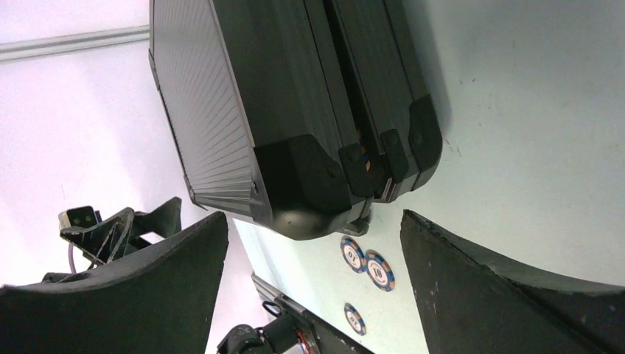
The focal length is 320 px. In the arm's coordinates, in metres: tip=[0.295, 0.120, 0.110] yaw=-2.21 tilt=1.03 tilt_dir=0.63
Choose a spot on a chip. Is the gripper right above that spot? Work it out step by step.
Chip: pixel (378, 268)
Where the gripper would land: (314, 214)
Error right in the image ≈ -0.040 m (as if seen from straight overhead; perspective puts the point's pixel right of the landing spot)
Error up in the image ≈ -0.148 m
Image right, in the arm's axes = (cos(yaw), sin(yaw)) = (cos(-2.21), sin(-2.21)) = (-0.597, -0.803)
Image up, in the arm's axes = (-sin(yaw), cos(yaw)) = (0.803, -0.597)
Move = error right · image right + error up · image up = -0.040 · (-0.597, -0.803) + (-0.148) · (0.803, -0.597) = (-0.095, 0.120) m
Goal = tip + move = (0.295, 0.120) + (-0.095, 0.120) = (0.200, 0.240) m
Length of the move = √((-0.095)² + 0.120²) = 0.153 m
Lined up (within 0.02 m)? 0.153 ≥ 0.02, so no
